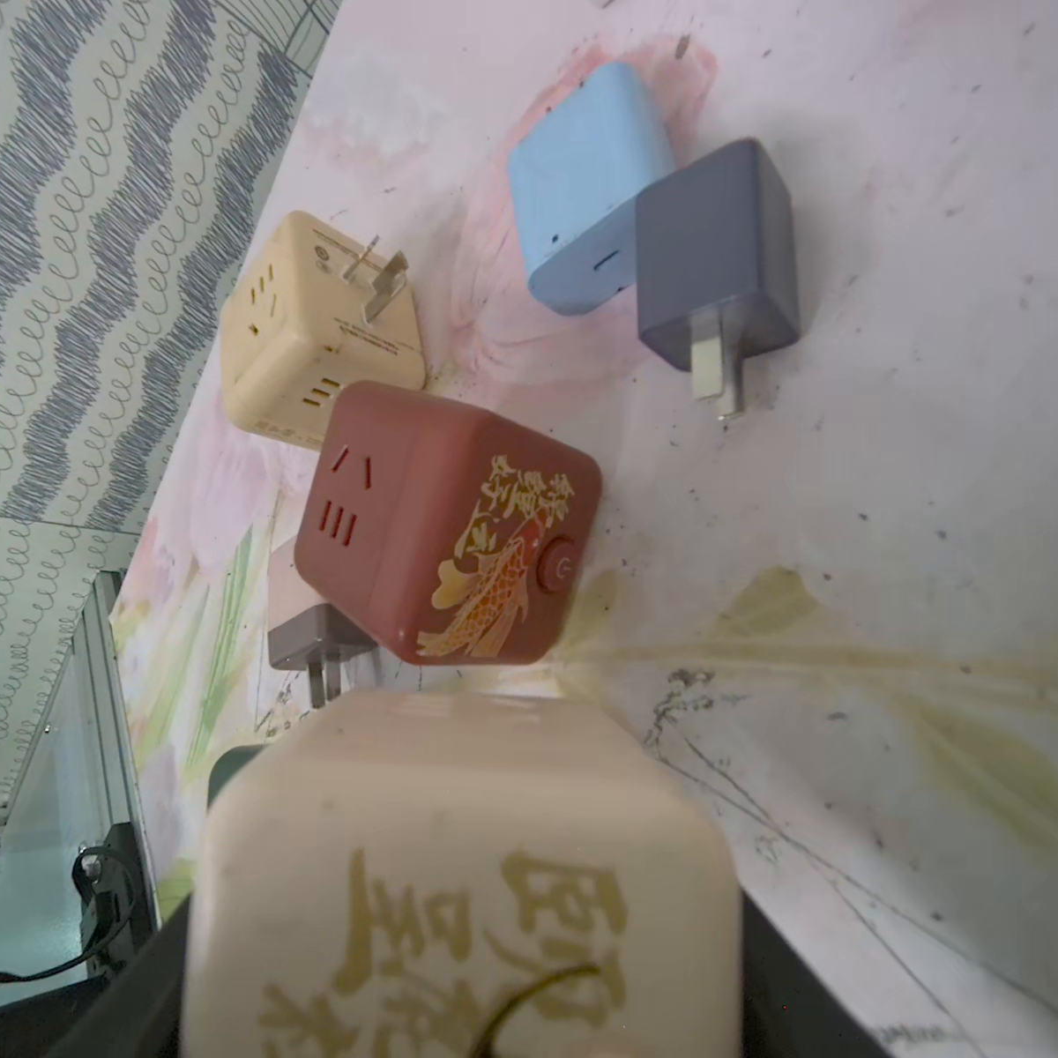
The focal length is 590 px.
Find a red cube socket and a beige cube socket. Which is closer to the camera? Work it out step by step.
Red cube socket: pixel (444, 521), depth ≈ 12.9 cm
Beige cube socket: pixel (317, 321), depth ≈ 19.4 cm
Comparison: 12.9 < 19.4
Closer: red cube socket
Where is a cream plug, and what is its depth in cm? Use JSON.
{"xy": [463, 870], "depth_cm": 5.8}
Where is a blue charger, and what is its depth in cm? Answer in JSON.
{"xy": [590, 183], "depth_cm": 15.1}
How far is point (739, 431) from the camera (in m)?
0.141
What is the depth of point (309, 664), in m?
0.223
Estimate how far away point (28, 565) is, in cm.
47.0
